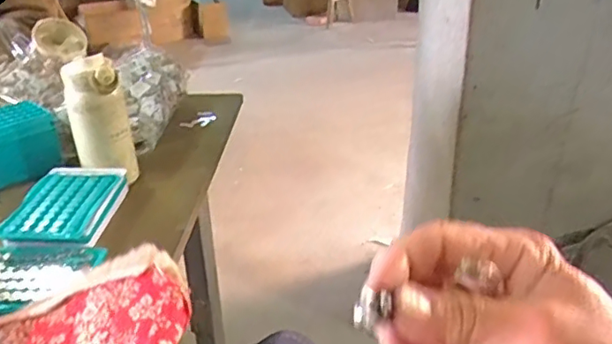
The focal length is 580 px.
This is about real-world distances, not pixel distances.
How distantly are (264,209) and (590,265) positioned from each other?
1023 mm

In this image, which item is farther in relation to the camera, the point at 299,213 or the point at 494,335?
the point at 299,213

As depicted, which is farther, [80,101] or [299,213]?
[299,213]

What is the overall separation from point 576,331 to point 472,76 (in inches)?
36.63

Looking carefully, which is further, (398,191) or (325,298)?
(398,191)

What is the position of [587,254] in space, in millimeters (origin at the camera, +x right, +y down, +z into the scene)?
(519, 152, 1078)

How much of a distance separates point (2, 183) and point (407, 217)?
42.50 inches

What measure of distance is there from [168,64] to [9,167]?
0.289m

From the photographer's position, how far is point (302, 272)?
6.163 feet

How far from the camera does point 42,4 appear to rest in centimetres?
115.6

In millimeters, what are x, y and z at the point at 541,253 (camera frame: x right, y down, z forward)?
(102, 35, 253)

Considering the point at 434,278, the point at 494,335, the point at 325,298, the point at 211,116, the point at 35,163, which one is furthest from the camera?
the point at 325,298

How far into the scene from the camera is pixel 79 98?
0.663 meters

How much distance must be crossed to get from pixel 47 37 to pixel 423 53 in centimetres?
88.8

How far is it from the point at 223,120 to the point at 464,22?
0.479 metres

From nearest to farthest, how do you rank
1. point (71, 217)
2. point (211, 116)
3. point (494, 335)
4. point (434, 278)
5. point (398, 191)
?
point (494, 335), point (434, 278), point (71, 217), point (211, 116), point (398, 191)

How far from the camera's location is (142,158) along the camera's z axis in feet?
2.520

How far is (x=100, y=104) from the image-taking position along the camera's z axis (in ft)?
2.202

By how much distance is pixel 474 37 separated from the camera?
0.999 meters

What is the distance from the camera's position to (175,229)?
645 millimetres

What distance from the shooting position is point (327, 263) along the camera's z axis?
1851mm

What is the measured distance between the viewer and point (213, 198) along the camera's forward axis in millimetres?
2106

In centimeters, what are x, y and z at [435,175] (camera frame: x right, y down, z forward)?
(28.9, 0.7, 129.2)
